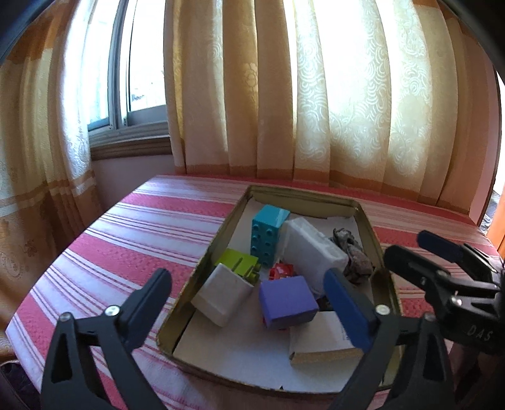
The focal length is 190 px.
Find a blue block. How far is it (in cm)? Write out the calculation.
Pixel: (267, 222)
Endpoints: (251, 230), (278, 239)
Span in pixels = sqrt((278 - 251)^2 + (239 - 230)^2) = 28 px
Actual span: about 3.0 cm
Distance from the camera = focal length * actual span / span in pixels = 190 * 3.0 / 28 = 20.4 cm
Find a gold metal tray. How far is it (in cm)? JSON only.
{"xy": [300, 201], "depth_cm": 32.0}
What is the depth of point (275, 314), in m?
0.12
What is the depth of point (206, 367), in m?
0.12
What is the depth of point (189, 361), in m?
0.12
